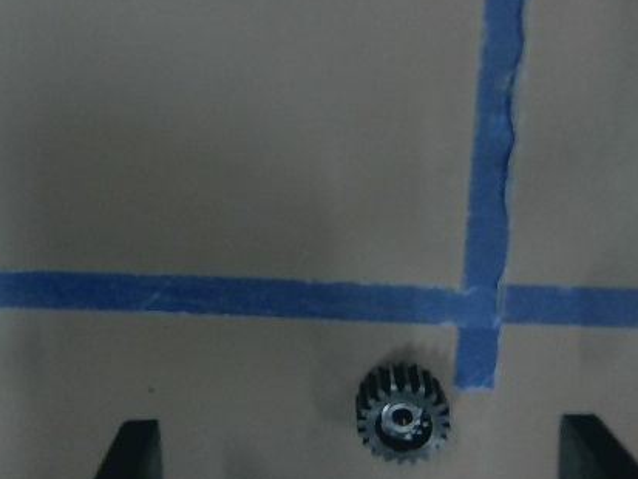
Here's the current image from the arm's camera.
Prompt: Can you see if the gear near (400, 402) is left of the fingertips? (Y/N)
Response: N.

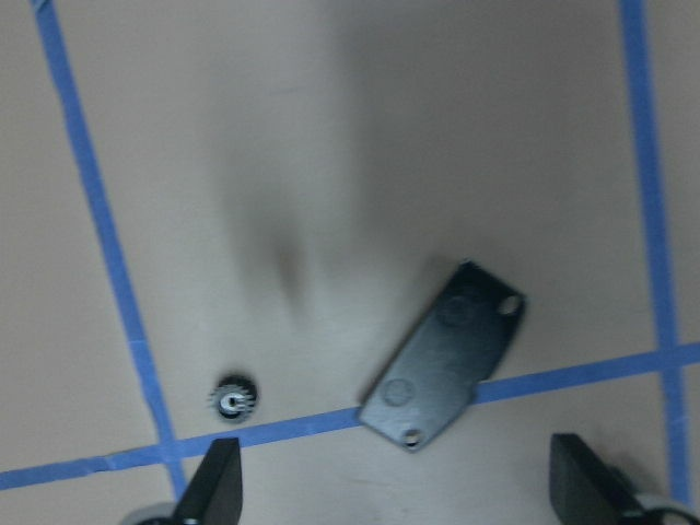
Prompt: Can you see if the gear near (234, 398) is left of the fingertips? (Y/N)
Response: Y.

